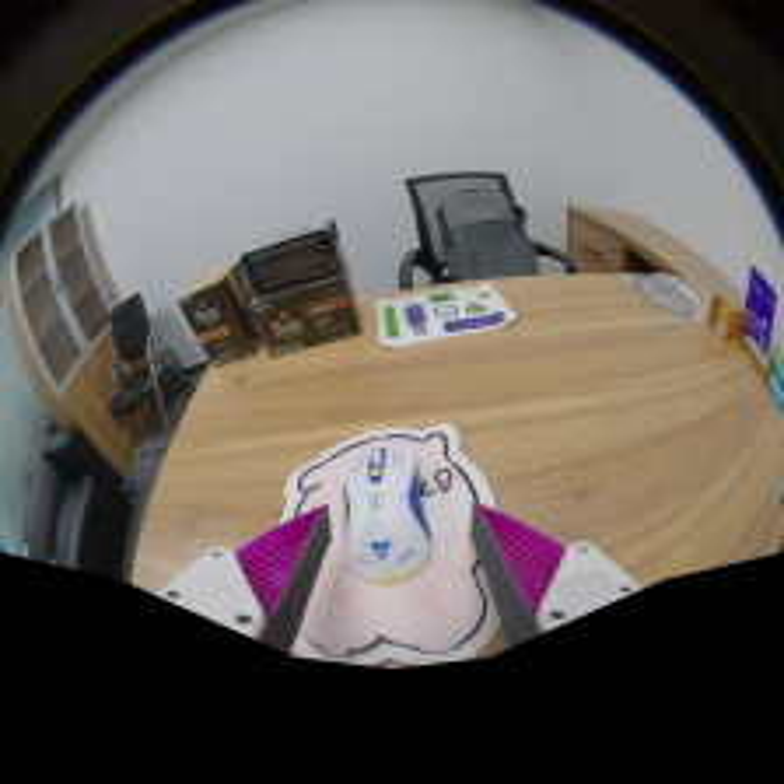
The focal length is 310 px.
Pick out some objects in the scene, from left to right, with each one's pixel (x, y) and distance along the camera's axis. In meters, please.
brown cardboard box: [215, 309]; 0.416 m
brown cardboard box: [288, 320]; 0.429 m
white computer mouse: [386, 530]; 0.205 m
sticker sheet: [439, 313]; 0.463 m
sticker sheet: [449, 614]; 0.169 m
black office chair: [470, 225]; 0.940 m
wooden drawer cabinet: [589, 250]; 0.955 m

